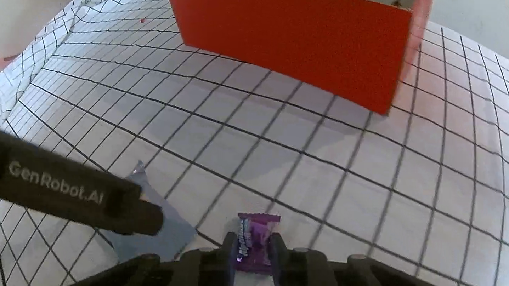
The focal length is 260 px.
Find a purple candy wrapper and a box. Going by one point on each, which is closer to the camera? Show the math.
Purple candy wrapper: at (255, 227), depth ≈ 14.1 cm
Box: at (334, 19), depth ≈ 16.6 cm
Comparison: 14.1 < 16.6
Closer: purple candy wrapper
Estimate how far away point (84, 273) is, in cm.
16.9
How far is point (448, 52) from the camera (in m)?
0.270
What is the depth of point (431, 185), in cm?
17.5
